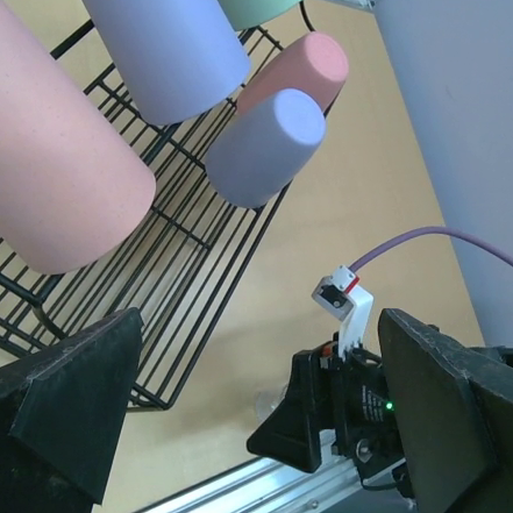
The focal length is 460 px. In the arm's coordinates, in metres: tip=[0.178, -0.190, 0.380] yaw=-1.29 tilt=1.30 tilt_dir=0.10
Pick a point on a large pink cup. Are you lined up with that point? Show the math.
Large pink cup: at (1, 119)
Where the gripper would land if it went straight down: (68, 398)
Gap right in the image ≈ -0.087 m
Gap up in the image ≈ 0.088 m
Image right, in the arm's axes = (cos(yaw), sin(yaw)) = (cos(-1.29), sin(-1.29)) = (0.277, -0.961)
Image up, in the arm's axes = (-sin(yaw), cos(yaw)) = (0.961, 0.277)
Move = gap right × image right + gap up × image up = -0.087 × (0.277, -0.961) + 0.088 × (0.961, 0.277) = (0.060, 0.108) m
Goal = tip + move = (0.178, -0.190) + (0.060, 0.108) = (0.238, -0.082) m
Distance to move = √(0.060² + 0.108²) = 0.124 m
Lined up (within 0.02 m)? 0.124 ≥ 0.02, so no
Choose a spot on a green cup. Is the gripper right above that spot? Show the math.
Green cup: at (249, 5)
Where the gripper would land if it went straight down: (68, 398)
Gap right in the image ≈ 0.048 m
Gap up in the image ≈ 0.279 m
Image right, in the arm's axes = (cos(yaw), sin(yaw)) = (cos(-1.29), sin(-1.29)) = (0.277, -0.961)
Image up, in the arm's axes = (-sin(yaw), cos(yaw)) = (0.961, 0.277)
Move = gap right × image right + gap up × image up = 0.048 × (0.277, -0.961) + 0.279 × (0.961, 0.277) = (0.281, 0.031) m
Goal = tip + move = (0.178, -0.190) + (0.281, 0.031) = (0.459, -0.159) m
Distance to move = √(0.281² + 0.031²) = 0.283 m
Lined up (within 0.02 m)? 0.283 ≥ 0.02, so no
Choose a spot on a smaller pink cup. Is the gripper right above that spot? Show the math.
Smaller pink cup: at (312, 66)
Where the gripper would land if it went straight down: (68, 398)
Gap right in the image ≈ 0.119 m
Gap up in the image ≈ 0.266 m
Image right, in the arm's axes = (cos(yaw), sin(yaw)) = (cos(-1.29), sin(-1.29)) = (0.277, -0.961)
Image up, in the arm's axes = (-sin(yaw), cos(yaw)) = (0.961, 0.277)
Move = gap right × image right + gap up × image up = 0.119 × (0.277, -0.961) + 0.266 × (0.961, 0.277) = (0.289, -0.041) m
Goal = tip + move = (0.178, -0.190) + (0.289, -0.041) = (0.467, -0.231) m
Distance to move = √(0.289² + (-0.041)²) = 0.292 m
Lined up (within 0.02 m)? 0.292 ≥ 0.02, so no
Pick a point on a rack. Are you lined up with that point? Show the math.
Rack: at (177, 270)
Where the gripper would land if it went straight down: (68, 398)
Gap right in the image ≈ 0.099 m
Gap up in the image ≈ 0.151 m
Image right, in the arm's axes = (cos(yaw), sin(yaw)) = (cos(-1.29), sin(-1.29)) = (0.277, -0.961)
Image up, in the arm's axes = (-sin(yaw), cos(yaw)) = (0.961, 0.277)
Move = gap right × image right + gap up × image up = 0.099 × (0.277, -0.961) + 0.151 × (0.961, 0.277) = (0.173, -0.053) m
Goal = tip + move = (0.178, -0.190) + (0.173, -0.053) = (0.351, -0.243) m
Distance to move = √(0.173² + (-0.053)²) = 0.181 m
Lined up (within 0.02 m)? 0.181 ≥ 0.02, so no
